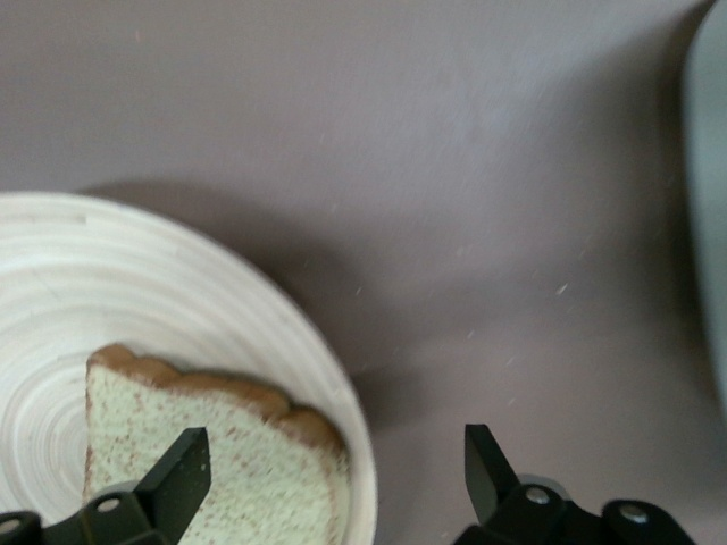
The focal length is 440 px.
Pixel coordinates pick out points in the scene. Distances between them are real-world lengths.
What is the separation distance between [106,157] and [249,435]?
161 mm

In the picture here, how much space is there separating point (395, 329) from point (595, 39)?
174mm

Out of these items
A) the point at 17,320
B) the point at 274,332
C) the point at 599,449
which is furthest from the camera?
the point at 599,449

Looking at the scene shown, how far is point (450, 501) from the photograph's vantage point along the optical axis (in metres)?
0.259

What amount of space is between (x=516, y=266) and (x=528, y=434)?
0.098m

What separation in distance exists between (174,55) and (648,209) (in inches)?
9.88

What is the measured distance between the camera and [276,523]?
21.5 cm

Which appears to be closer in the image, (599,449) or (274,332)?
(274,332)

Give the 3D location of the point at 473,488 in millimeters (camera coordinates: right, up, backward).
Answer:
(33, -67, -137)

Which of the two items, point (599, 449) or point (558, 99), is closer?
point (558, 99)

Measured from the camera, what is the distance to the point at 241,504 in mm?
217

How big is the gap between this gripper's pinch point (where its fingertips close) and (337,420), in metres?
0.048

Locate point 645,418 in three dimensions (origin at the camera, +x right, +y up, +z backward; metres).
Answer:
(0.157, -0.081, -0.244)

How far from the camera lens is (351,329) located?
0.241 metres

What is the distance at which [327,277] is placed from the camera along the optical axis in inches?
9.30

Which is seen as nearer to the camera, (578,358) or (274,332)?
(274,332)

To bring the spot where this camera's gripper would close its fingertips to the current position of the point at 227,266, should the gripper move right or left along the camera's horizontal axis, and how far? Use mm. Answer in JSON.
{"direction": "left", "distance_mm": 52}

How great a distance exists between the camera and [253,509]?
216mm

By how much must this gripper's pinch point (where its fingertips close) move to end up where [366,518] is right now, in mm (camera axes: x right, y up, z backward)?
(11, -60, -50)

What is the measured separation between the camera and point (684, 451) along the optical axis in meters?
0.247

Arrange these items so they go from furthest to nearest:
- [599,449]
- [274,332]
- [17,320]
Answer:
[599,449] > [17,320] > [274,332]

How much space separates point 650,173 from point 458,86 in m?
0.106

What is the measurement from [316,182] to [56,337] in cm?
16.3

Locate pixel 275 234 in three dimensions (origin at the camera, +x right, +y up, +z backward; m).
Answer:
(-0.048, 0.021, -0.233)

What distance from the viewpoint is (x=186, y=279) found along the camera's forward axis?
0.204 metres

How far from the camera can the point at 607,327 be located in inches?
9.25

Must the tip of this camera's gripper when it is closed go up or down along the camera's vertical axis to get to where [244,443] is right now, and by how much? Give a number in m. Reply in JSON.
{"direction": "down", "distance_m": 0.021}
